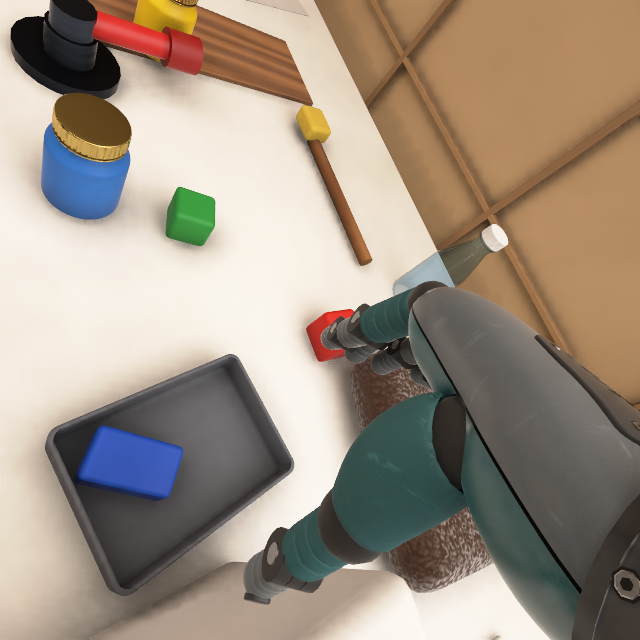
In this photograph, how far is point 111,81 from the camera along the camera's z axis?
0.486 m

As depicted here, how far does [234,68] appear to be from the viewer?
649 millimetres

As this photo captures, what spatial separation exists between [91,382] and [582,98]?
79.2cm

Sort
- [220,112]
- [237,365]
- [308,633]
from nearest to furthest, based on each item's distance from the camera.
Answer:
[308,633] < [237,365] < [220,112]

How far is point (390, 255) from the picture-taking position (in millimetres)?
688

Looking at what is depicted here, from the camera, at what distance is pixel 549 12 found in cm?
65.6

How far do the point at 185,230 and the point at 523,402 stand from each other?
42.3cm

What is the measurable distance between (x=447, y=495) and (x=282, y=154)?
0.631 m

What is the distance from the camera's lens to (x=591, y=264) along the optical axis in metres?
0.653

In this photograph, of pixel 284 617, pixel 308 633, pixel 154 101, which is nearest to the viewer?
pixel 308 633

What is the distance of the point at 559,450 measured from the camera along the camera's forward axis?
2.82 inches

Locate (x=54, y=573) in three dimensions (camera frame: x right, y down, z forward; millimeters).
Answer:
(-189, 181, 286)

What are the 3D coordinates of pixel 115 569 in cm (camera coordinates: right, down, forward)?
(-15.4, 18.8, 30.2)

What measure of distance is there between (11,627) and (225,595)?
146 millimetres

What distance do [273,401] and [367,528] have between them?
1.134ft

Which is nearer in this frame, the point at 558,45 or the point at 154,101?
the point at 154,101

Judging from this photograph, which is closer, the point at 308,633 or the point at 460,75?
the point at 308,633

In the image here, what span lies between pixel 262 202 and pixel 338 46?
27.53 inches

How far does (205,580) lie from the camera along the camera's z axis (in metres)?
0.308

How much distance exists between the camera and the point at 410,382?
47.5 cm

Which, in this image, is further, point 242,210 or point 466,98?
point 466,98

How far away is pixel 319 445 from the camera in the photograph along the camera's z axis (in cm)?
45.1

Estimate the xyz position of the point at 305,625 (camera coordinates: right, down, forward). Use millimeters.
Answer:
(-6, 131, 171)
